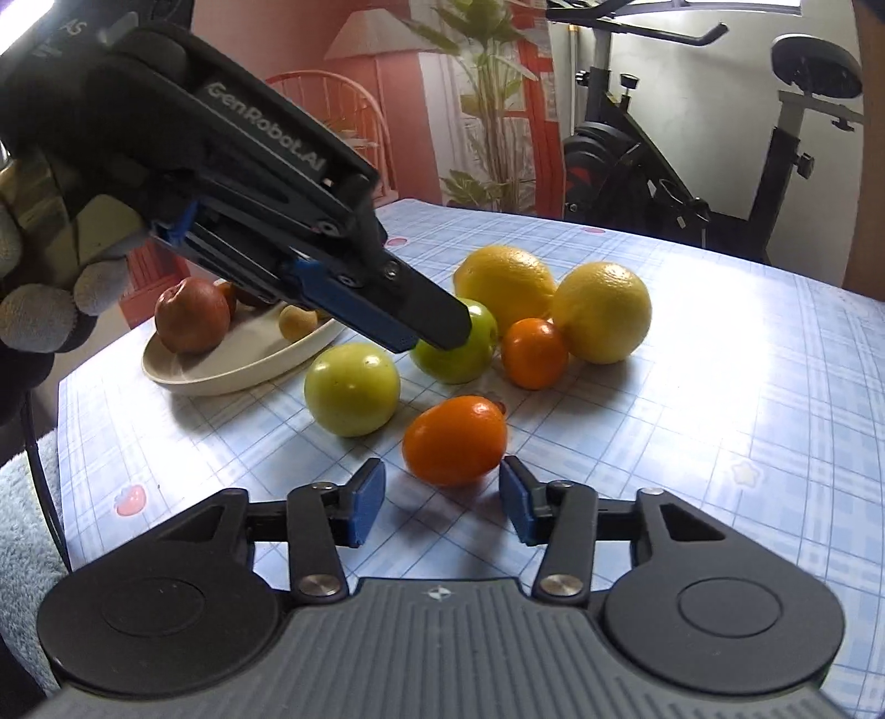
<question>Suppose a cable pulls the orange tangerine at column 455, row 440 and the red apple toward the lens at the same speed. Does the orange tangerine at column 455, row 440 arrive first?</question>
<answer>yes</answer>
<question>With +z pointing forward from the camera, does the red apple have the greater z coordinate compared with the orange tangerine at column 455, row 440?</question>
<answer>yes</answer>
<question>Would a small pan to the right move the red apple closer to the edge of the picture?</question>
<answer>yes</answer>
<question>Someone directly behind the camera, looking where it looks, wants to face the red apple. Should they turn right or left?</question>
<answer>left</answer>
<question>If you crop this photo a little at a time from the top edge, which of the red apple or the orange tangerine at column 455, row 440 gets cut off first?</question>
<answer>the red apple</answer>
